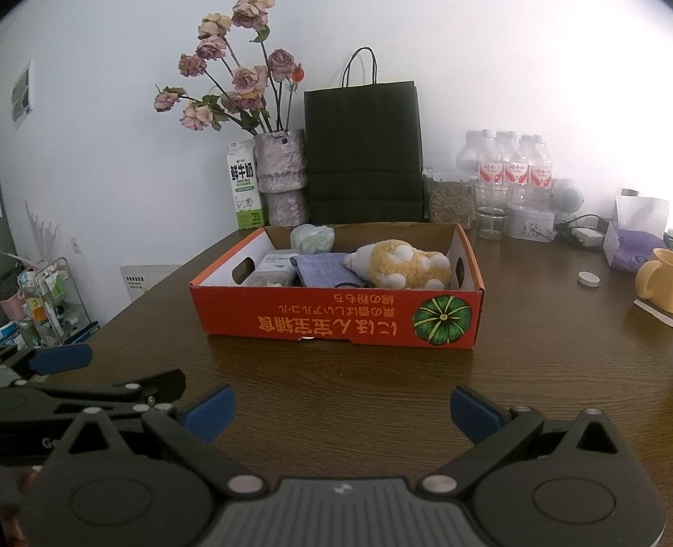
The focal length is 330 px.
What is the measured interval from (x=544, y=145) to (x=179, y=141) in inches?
40.71

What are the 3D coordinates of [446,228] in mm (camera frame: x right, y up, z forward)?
(172, 74, 500)

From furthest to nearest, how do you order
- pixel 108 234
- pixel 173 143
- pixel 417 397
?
pixel 108 234, pixel 173 143, pixel 417 397

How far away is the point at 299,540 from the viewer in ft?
0.122

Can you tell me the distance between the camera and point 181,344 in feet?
1.289

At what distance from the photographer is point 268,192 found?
778 millimetres

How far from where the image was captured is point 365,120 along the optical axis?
654 mm

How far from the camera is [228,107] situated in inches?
28.93

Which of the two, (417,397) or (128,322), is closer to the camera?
(417,397)

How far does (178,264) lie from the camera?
3.719ft

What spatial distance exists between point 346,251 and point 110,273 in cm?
130.3

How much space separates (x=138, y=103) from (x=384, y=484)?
1273mm

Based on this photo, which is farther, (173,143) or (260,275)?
(173,143)

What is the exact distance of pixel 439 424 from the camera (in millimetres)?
244

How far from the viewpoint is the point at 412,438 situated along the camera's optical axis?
0.236 meters

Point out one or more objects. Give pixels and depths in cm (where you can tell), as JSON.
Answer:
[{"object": "small white round disc", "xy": [588, 279], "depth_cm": 42.2}, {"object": "orange cardboard box", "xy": [339, 319], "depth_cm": 34.2}, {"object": "yellow ceramic mug", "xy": [667, 279]}, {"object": "yellow-and-white plush toy", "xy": [403, 264], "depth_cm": 36.5}]

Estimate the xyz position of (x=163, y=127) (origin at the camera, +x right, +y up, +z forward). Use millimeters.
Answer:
(-571, 498, 914)

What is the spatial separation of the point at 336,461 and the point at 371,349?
0.474 feet
